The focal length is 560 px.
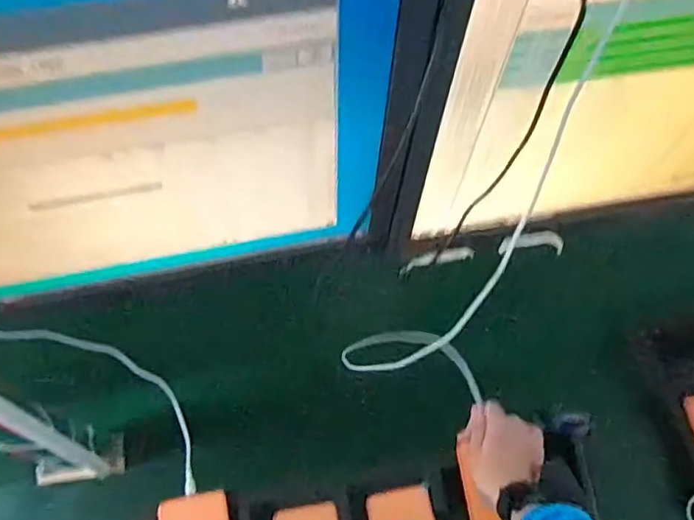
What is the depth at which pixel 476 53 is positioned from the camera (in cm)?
29.8

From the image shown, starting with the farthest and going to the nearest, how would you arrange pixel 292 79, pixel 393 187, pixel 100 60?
pixel 393 187, pixel 292 79, pixel 100 60

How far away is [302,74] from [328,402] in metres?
0.485

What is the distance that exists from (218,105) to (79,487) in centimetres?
78.9

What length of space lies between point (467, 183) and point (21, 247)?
0.312 m

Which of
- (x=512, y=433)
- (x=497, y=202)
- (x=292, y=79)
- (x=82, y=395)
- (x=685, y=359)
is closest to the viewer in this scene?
(x=292, y=79)

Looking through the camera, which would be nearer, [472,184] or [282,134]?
[282,134]

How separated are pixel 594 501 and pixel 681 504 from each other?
12.0 centimetres

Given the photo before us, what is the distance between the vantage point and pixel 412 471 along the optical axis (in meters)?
0.653

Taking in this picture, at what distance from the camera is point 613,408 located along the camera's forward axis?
797mm

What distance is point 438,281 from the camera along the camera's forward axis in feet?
2.218

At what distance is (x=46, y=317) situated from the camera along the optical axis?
619 mm

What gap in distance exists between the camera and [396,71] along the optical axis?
0.963 ft

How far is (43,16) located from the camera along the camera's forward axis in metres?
0.225

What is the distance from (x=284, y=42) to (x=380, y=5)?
44mm

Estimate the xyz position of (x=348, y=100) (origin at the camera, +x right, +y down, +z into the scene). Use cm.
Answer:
(0.1, -8.3, 30.7)

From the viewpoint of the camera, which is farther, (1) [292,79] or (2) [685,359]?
(2) [685,359]

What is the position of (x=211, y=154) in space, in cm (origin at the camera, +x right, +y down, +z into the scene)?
(-7.7, -5.9, 32.8)

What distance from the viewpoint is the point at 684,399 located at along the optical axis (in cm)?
83.4

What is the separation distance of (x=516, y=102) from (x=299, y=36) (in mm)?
137

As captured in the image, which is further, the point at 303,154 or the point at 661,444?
the point at 661,444

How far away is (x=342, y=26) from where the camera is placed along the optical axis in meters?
0.259

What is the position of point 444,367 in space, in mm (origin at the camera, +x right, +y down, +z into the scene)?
(123, 137, 690)
